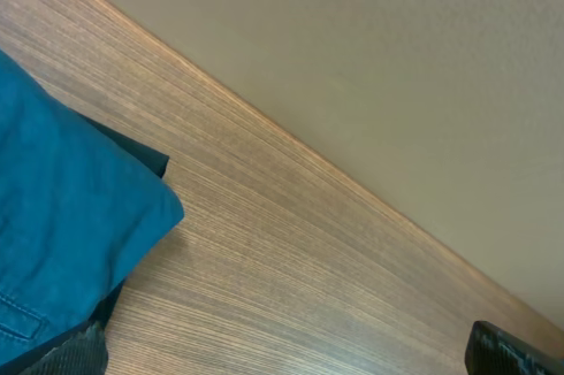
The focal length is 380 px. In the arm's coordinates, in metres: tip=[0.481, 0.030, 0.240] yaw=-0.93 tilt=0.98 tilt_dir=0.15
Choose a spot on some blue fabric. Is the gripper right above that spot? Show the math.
Blue fabric: at (56, 208)
Spot straight below the gripper: (102, 346)
Offset right in the image ≈ -0.053 m
Offset up in the image ≈ 0.076 m
Image right, in the arm's axes = (cos(yaw), sin(yaw)) = (cos(-0.93), sin(-0.93)) = (0.598, -0.802)
Image up, in the arm's axes = (-sin(yaw), cos(yaw)) = (0.802, 0.598)
Move = offset right × image right + offset up × image up = -0.053 × (0.598, -0.802) + 0.076 × (0.802, 0.598) = (0.029, 0.088) m
New position = tip + move = (0.481, 0.030) + (0.029, 0.088) = (0.510, 0.118) m
Length of the move = √(0.029² + 0.088²) = 0.093 m
Lined up (within 0.02 m)? 0.093 ≥ 0.02, so no
